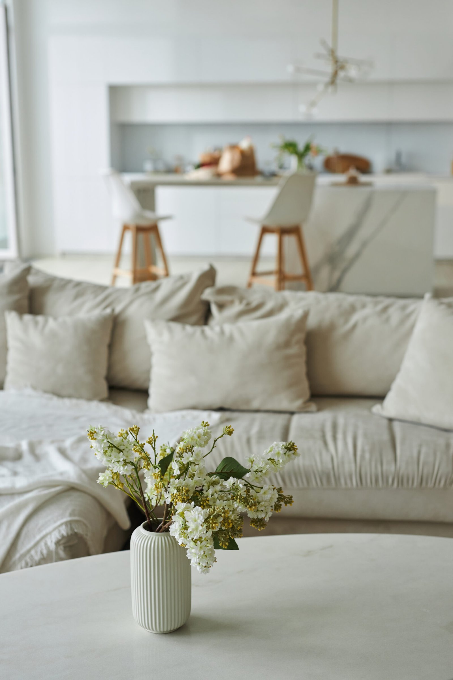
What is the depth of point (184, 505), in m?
1.045
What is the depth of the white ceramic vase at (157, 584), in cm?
109.5
